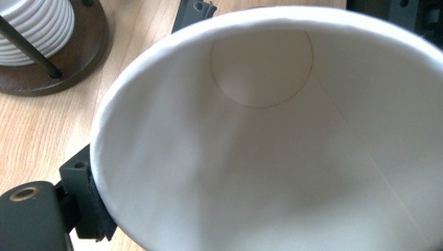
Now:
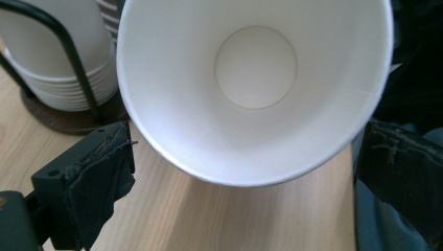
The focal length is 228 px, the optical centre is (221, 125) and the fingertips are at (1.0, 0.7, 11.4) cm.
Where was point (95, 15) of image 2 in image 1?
out of view
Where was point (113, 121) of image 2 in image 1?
[75, 75]
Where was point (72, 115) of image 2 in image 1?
[19, 71]
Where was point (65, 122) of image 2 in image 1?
[12, 82]
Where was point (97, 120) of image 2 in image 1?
[54, 76]
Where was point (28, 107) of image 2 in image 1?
out of view
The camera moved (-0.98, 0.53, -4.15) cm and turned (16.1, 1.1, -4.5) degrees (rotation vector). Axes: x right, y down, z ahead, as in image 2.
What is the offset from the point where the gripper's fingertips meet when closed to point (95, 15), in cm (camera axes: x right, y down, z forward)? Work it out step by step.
In image 1: out of view, so can't triangulate
Depth ≈ 16.4 cm
Right of the camera ≈ -9.2 cm
Down from the camera ≈ -8.0 cm
From the fingertips = (right, down, depth) − fingertips = (-9.2, -8.0, 16.4) − (1.0, 0.7, 11.4) = (-10.2, -8.7, 5.0) cm
Between the fingers? no
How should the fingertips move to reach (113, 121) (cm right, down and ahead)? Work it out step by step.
In image 1: (75, 75)
Lens distortion: small
Corrected for the turn = (75, 75) rotated by (-16.1, -1.1, 4.5) degrees = (75, 128)
Parallax in x = 75 − 113 = -38 px
Pixels from centre = 75 − 221 = -146 px
Depth = (focal length × move right − pixels from centre × move ahead) ÷ parallax = (228 × (-0.98) − (-146) × (-4.15)) ÷ (-38) = (-223.44 − 605.9) ÷ (-38) = -829.34 ÷ (-38) = 21.8 cm
Right of the camera = (x − centre x) × depth ÷ focal length = (113 − 221) × 21.8 ÷ 228 = -10.3 cm
Down from the camera = (y − centre y) × depth ÷ focal length = (121 − 125) × 21.8 ÷ 228 = -0.4 cm
From the fingertips = (right, down, depth) − fingertips = (-10.3, -0.4, 21.8) − (1.0, 0.7, 11.4) = (-11.3, -1.1, 10.4) cm
Between the fingers? no
